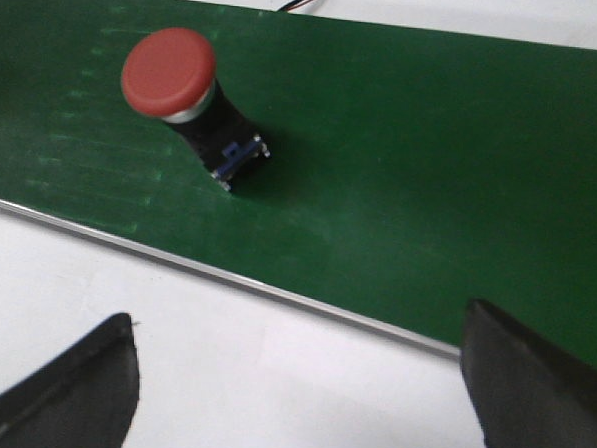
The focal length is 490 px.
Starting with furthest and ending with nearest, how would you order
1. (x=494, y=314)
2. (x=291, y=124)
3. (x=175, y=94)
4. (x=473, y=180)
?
(x=291, y=124) > (x=473, y=180) > (x=175, y=94) > (x=494, y=314)

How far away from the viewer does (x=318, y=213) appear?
23.2 cm

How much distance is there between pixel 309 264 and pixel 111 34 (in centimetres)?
19.2

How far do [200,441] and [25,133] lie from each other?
20.3 centimetres

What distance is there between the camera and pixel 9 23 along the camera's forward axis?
319 millimetres

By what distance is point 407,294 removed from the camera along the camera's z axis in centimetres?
21.2

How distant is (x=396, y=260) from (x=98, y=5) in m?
0.244

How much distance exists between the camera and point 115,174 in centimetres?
26.4

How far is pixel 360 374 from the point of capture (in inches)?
10.65

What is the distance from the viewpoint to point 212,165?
218 mm

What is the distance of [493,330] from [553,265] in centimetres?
12.2

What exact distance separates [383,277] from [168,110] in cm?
11.3

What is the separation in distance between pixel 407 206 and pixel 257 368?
0.131 m

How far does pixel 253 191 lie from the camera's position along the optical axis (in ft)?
0.798

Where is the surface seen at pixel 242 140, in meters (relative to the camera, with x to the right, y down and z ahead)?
(-0.025, -0.037, 0.217)

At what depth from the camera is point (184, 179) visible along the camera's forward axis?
254 millimetres

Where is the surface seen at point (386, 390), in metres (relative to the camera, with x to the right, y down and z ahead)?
(0.047, 0.088, 0.265)

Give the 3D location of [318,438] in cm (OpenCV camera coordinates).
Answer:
(1.1, 11.3, 26.6)

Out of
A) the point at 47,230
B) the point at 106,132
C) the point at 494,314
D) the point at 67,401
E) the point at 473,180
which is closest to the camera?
the point at 67,401

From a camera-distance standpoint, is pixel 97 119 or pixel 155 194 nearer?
pixel 155 194

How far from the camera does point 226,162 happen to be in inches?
8.63

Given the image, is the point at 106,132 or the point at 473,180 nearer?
the point at 473,180
